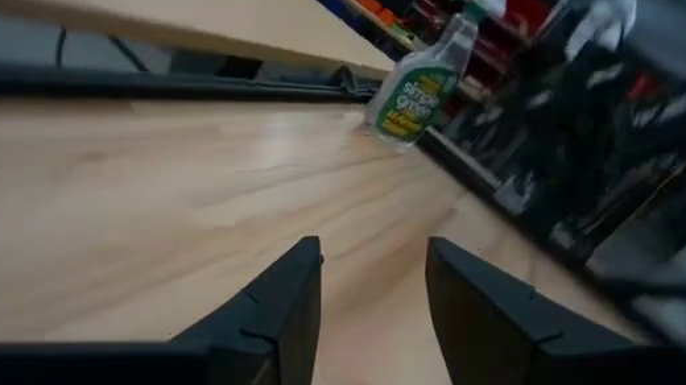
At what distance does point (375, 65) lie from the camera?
897mm

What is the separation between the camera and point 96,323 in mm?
210

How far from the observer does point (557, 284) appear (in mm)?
615

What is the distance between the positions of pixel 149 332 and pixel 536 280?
20.12 inches

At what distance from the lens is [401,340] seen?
0.329m

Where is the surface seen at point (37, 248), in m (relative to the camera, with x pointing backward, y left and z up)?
(-0.222, 0.160, -0.029)

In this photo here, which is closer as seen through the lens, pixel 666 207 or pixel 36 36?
pixel 36 36

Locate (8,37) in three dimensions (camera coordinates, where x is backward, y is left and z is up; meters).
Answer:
(-0.335, 0.266, 0.123)

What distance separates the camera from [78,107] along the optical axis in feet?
1.065

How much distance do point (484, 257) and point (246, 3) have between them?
0.542 meters

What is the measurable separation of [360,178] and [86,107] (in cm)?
29.3

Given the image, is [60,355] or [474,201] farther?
[474,201]

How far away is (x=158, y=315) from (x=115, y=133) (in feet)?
0.537

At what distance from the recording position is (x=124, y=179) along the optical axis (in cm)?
29.5

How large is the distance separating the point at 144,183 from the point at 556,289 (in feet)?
1.784

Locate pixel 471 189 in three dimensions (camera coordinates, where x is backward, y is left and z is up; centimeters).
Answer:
(-73.1, -22.0, 0.6)

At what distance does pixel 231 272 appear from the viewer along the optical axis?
0.285 m

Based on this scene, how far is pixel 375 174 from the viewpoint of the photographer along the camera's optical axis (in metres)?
0.546

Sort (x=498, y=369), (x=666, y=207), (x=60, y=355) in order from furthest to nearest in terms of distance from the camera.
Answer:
(x=666, y=207) > (x=498, y=369) > (x=60, y=355)

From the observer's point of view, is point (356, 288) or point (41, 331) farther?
point (356, 288)

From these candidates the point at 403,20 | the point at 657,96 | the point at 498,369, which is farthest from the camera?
the point at 403,20

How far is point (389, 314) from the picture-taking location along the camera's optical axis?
0.345m

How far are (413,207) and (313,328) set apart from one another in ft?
1.499
